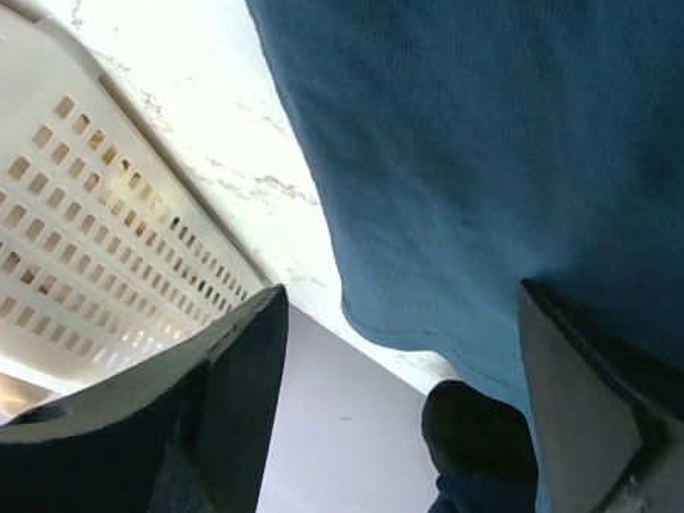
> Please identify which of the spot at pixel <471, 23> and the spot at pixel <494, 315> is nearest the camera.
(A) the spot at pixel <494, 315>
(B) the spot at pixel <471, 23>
(B) the spot at pixel <471, 23>
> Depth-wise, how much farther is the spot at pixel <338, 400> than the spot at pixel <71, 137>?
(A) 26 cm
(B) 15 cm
(A) 26 cm
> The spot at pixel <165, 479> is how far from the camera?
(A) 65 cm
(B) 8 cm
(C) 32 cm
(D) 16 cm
(B) 8 cm
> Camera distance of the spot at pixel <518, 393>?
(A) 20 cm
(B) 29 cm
(A) 20 cm
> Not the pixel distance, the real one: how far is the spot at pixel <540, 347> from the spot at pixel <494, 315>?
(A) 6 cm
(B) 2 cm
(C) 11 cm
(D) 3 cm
(D) 3 cm
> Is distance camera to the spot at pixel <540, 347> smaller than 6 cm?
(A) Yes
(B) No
(B) No
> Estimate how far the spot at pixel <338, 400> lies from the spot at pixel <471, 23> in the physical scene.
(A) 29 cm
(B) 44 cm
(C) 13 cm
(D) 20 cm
(B) 44 cm
